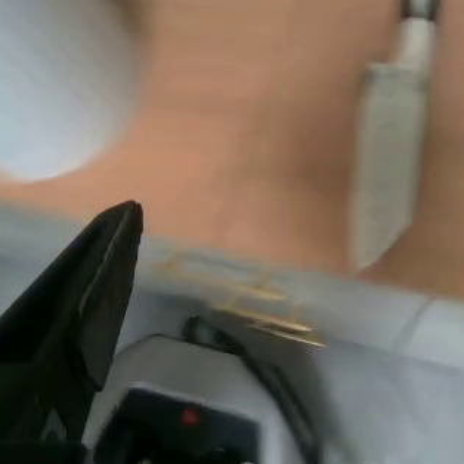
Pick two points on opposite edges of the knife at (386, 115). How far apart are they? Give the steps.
True span ≈ 4.8 cm
Opposite edges: (359, 113), (425, 120)
Span in the image = √((425 − 359)² + (120 − 113)²) = 66 px
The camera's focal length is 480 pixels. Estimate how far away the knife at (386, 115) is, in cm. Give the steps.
Depth = focal length × true span / span in the image = 480 × 4.8 / 66 = 34.9 cm
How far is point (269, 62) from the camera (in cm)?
38.6
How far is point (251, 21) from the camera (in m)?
0.402
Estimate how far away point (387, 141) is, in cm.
34.5
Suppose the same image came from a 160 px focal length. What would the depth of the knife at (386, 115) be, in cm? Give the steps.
Depth = focal length × true span / span in the image = 160 × 4.8 / 66 = 11.6 cm
